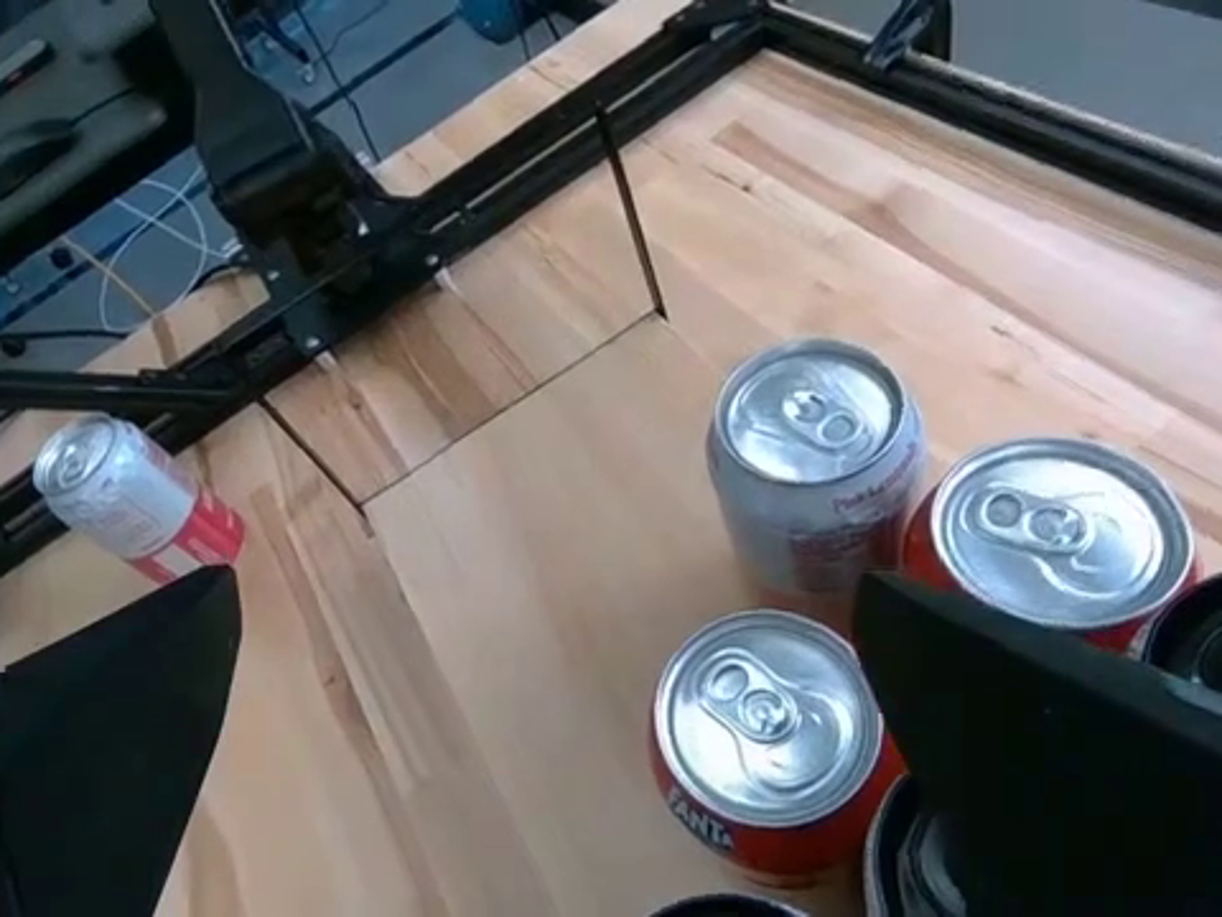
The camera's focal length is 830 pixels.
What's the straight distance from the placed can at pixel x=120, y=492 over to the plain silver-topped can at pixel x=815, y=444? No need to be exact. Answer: 15in
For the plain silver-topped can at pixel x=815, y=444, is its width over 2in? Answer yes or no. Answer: yes
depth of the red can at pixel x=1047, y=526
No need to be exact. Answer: 8in
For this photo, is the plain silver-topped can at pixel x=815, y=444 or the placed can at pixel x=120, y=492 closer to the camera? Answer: the plain silver-topped can
